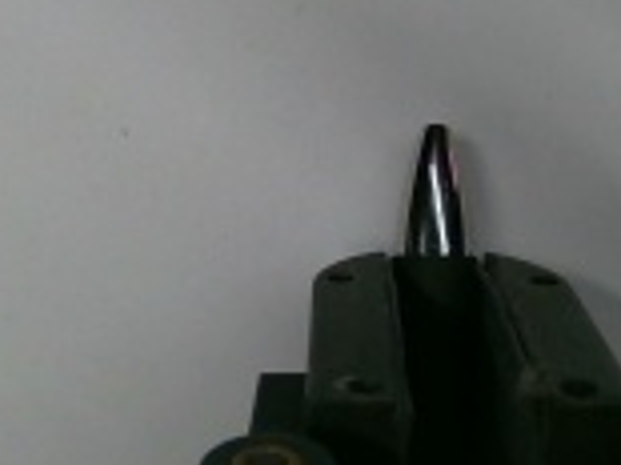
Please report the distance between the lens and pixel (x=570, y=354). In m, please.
0.075
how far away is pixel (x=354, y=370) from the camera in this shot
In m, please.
0.074
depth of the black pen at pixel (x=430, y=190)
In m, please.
0.108
